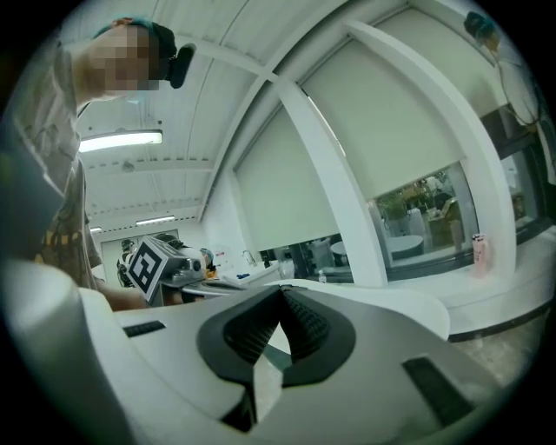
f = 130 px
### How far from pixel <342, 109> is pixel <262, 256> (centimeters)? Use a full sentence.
Pixel <342, 109> lies at a distance from pixel <262, 256> of about 217.7 cm.

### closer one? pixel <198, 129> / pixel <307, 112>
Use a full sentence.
Pixel <198, 129> and pixel <307, 112> differ in depth, and the closer of them is pixel <307, 112>.

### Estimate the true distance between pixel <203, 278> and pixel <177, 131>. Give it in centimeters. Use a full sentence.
The 3D distance between pixel <203, 278> and pixel <177, 131> comes to 225.9 cm.

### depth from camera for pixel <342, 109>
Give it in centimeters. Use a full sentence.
From the viewpoint of this photo, pixel <342, 109> is 81.8 cm away.

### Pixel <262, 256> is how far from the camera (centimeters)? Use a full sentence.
The camera sees pixel <262, 256> at a depth of 216.3 cm.

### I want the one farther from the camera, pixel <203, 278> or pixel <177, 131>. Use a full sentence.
Of pixel <203, 278> and pixel <177, 131>, the one farther from the camera is pixel <177, 131>.

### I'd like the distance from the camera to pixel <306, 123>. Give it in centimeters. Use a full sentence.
The estimated depth of pixel <306, 123> from the camera is 94.9 cm.

